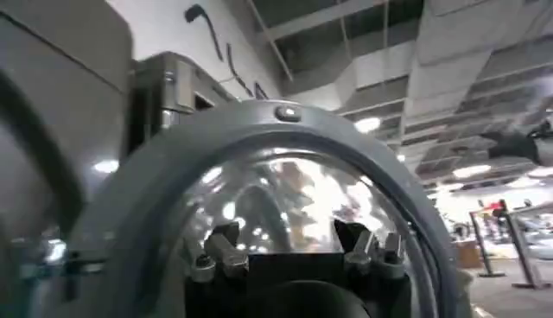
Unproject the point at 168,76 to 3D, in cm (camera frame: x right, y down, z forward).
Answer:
(-21.8, -17.3, 57.1)

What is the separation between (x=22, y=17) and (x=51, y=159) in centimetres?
16.1

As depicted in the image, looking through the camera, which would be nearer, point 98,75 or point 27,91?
point 27,91

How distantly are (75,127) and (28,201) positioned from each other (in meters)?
0.103

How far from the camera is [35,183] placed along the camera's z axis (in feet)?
0.995

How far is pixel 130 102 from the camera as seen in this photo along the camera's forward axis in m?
0.461

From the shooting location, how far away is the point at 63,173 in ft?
1.083

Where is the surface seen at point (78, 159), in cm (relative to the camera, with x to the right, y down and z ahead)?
(-24.5, -0.4, 34.8)

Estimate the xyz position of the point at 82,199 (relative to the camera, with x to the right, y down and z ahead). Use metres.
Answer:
(-0.238, 0.045, 0.346)

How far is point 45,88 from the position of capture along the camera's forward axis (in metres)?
0.324

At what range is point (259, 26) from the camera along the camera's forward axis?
445.9 centimetres

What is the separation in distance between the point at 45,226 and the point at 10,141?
9.4 centimetres

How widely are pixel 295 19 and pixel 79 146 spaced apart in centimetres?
441.7

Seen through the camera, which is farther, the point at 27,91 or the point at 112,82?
the point at 112,82

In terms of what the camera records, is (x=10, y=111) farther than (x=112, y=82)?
No

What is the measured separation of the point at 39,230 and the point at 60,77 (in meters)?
0.183

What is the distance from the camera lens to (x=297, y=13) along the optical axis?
4.191 m

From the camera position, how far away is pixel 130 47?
1.587 ft

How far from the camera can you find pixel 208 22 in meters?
2.799

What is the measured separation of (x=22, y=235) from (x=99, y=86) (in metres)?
0.216

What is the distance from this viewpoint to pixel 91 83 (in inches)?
15.30
